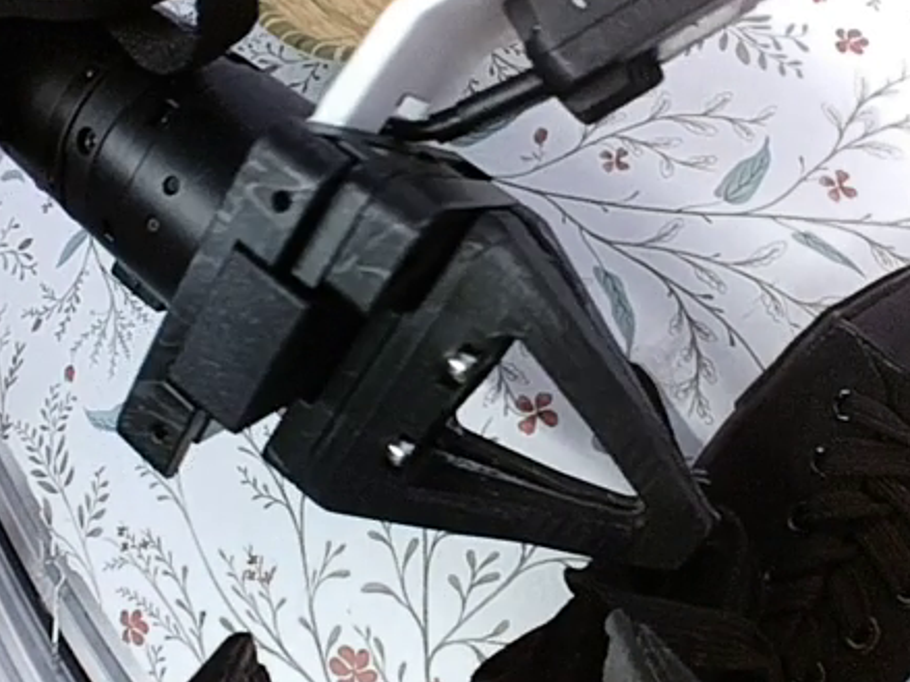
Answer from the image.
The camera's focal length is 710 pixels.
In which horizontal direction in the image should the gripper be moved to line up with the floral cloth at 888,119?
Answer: Right
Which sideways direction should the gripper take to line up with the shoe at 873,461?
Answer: Right
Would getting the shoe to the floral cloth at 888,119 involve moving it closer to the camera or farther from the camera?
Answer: Farther
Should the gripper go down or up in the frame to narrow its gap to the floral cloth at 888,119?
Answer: Up
